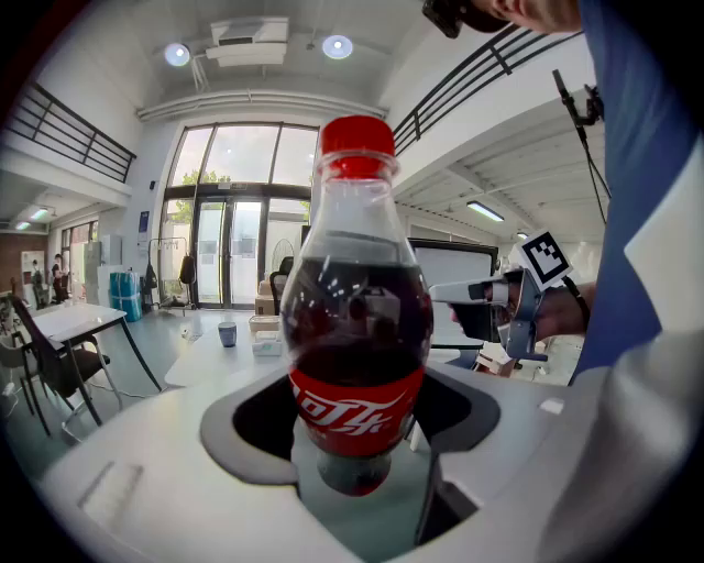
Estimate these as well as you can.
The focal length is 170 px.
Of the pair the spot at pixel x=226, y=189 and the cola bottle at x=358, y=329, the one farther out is the spot at pixel x=226, y=189.
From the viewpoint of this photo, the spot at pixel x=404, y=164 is 2.1 m away.
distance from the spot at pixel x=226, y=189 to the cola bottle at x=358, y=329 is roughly 4.3 m
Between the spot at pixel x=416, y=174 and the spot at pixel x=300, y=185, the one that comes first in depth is the spot at pixel x=416, y=174.
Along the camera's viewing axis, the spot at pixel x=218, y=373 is 0.4 m out.
